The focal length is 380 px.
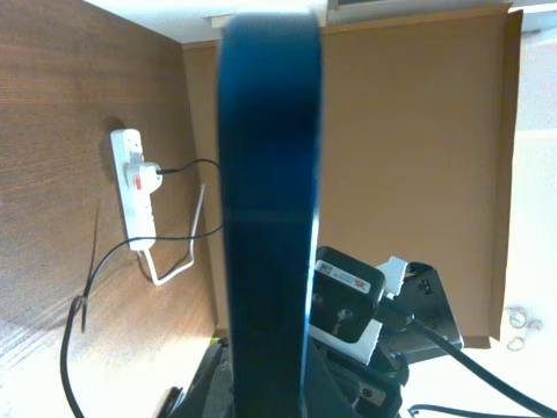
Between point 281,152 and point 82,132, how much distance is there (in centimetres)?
57.6

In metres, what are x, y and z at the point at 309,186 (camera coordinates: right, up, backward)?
(0.004, 0.003, -0.046)

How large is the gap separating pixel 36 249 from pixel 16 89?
0.184 meters

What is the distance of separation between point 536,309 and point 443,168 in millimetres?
2020

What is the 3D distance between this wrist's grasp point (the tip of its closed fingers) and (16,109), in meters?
0.464

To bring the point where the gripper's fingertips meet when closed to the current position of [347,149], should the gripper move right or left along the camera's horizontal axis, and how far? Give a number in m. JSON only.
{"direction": "right", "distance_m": 0.174}

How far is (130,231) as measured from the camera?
2.114 feet

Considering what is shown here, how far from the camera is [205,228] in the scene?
1.060 m

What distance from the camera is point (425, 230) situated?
0.972m

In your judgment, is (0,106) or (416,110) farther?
(416,110)

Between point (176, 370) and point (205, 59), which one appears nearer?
point (176, 370)

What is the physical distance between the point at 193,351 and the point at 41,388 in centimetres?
50.7

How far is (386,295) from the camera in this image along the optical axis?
21.1cm

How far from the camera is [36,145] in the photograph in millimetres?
448

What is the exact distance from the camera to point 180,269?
0.863 meters

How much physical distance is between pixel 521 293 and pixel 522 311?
0.139 metres

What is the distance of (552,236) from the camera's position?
7.183ft

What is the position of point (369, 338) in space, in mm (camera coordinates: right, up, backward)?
(54, -77, -224)

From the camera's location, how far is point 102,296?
0.563m

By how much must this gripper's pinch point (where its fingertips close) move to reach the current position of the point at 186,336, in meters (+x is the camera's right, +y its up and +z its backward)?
(-0.215, -0.264, -0.785)

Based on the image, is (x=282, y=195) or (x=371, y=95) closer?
(x=282, y=195)

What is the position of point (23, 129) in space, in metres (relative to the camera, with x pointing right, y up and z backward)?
(-0.294, 0.092, -0.430)

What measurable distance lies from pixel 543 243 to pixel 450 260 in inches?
65.36

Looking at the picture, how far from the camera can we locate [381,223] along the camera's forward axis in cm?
98.2

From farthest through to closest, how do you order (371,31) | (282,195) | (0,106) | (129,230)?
(371,31) → (129,230) → (0,106) → (282,195)

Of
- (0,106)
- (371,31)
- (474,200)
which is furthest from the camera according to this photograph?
(474,200)

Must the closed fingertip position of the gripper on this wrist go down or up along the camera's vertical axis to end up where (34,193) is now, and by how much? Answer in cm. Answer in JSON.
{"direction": "up", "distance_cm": 5.3}
